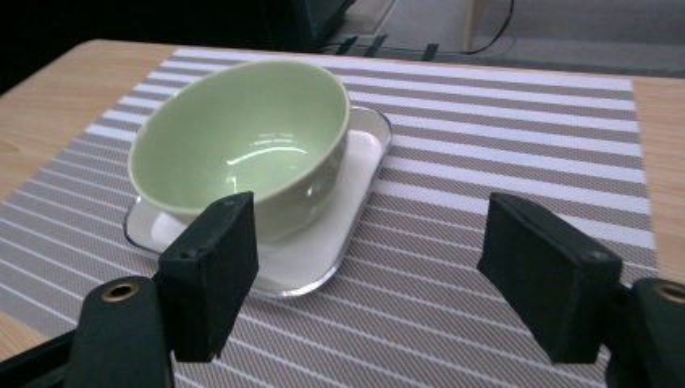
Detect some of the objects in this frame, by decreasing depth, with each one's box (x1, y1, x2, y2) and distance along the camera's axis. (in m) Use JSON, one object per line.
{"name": "light green bowl", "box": [129, 60, 351, 239], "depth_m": 0.266}
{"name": "white rectangular tray", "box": [124, 107, 391, 297], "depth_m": 0.203}
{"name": "gray striped placemat", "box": [0, 48, 656, 386], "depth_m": 0.182}

